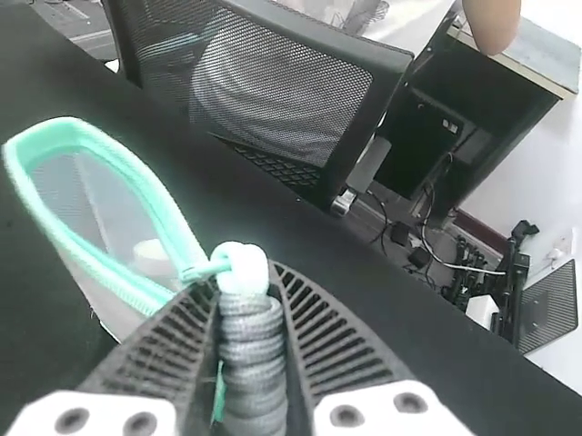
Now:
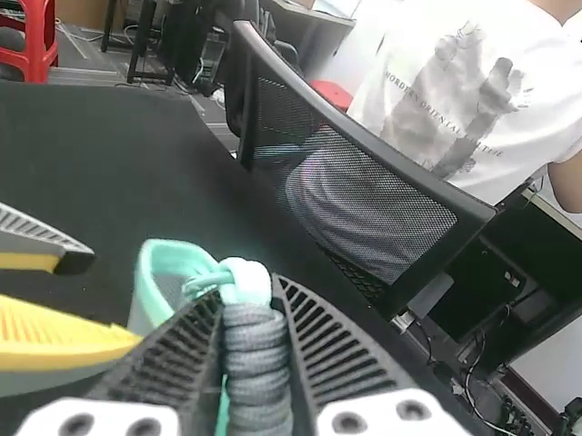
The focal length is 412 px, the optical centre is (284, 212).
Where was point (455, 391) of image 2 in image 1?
[413, 245]
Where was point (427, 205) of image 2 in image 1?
[342, 70]
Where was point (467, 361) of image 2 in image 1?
[421, 214]
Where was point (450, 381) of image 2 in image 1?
[408, 236]
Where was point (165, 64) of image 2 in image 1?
out of view
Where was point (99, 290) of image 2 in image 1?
out of view
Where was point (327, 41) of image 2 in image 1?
out of view
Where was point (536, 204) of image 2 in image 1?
[464, 42]
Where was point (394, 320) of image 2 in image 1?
[335, 202]
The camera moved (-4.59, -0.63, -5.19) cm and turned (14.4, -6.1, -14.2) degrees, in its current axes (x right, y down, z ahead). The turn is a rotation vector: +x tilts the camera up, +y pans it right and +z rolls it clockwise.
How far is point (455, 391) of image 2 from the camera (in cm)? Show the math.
Same point in image 1: (413, 245)
Lens distortion: small
With the camera's turn undone = (413, 245) rotated by (-14.4, 6.1, 14.2) degrees = (446, 397)
Disparity in x = 446 - 455 = -9 px, too small to triangulate
Estimated depth ≈ 122.9 cm
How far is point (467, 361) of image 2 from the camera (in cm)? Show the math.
Same point in image 1: (421, 214)
Lens distortion: small
With the camera's turn undone = (421, 214) rotated by (-14.4, 6.1, 14.2) degrees = (460, 364)
Disparity in x = 460 - 467 = -7 px, too small to triangulate
Estimated depth ≈ 135.4 cm
